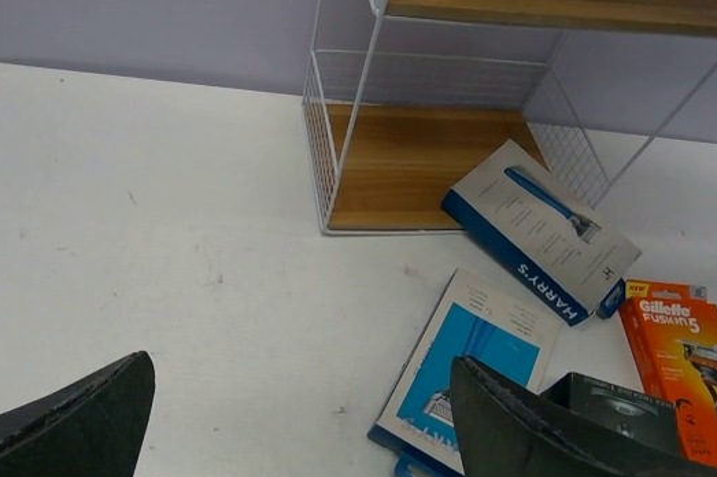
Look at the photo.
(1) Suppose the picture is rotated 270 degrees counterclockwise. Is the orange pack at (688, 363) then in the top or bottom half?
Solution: Bottom.
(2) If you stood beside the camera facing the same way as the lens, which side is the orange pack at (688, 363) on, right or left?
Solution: Right.
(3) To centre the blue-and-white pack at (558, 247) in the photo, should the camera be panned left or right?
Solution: Right.
